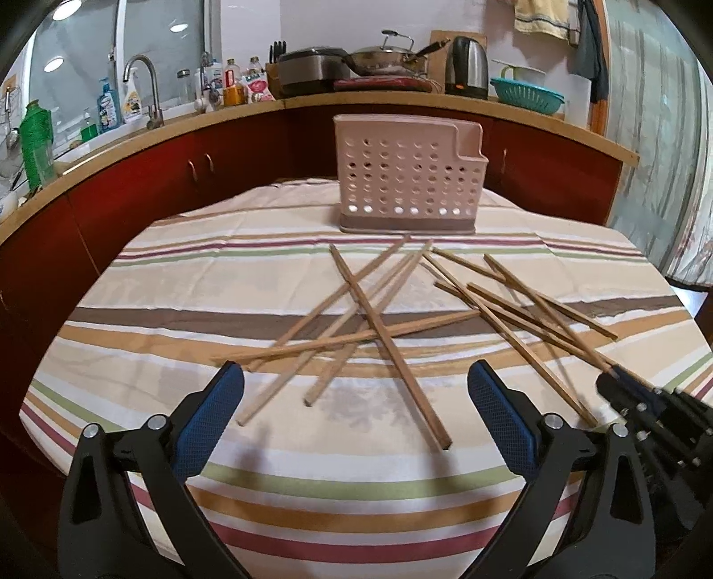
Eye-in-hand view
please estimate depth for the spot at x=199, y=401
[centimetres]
7.6 centimetres
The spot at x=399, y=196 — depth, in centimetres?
31.0 centimetres
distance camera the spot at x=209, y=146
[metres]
0.643 metres
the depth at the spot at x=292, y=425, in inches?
6.3 inches
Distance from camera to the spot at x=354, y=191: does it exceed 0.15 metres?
yes
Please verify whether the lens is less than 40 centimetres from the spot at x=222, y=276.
yes
